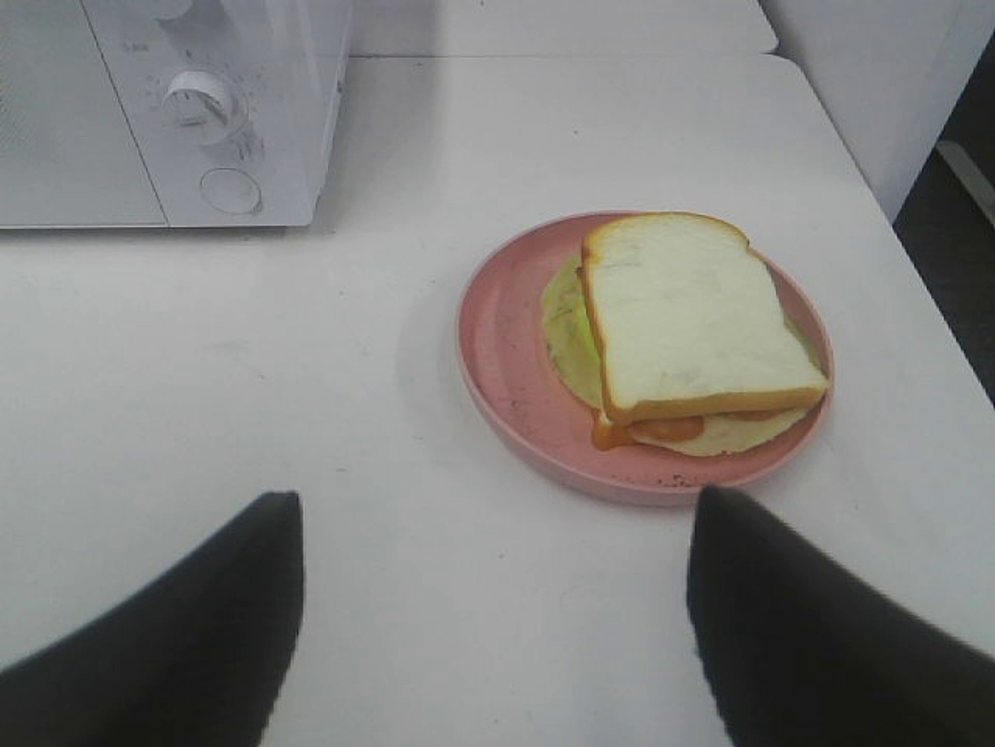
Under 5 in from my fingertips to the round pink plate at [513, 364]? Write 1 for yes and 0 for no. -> 0
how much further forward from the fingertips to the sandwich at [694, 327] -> Looks like 28.4 cm.
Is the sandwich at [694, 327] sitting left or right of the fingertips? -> My answer: right.
